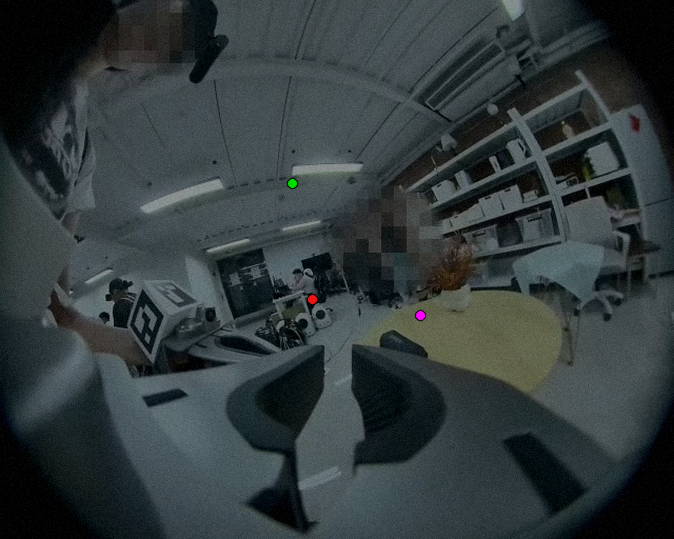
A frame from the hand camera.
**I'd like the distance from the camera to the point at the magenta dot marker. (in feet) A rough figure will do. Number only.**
2

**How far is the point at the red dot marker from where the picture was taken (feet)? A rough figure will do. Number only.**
11

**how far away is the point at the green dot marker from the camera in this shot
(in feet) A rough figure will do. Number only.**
9

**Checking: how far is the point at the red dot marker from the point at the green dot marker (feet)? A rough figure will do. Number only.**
8

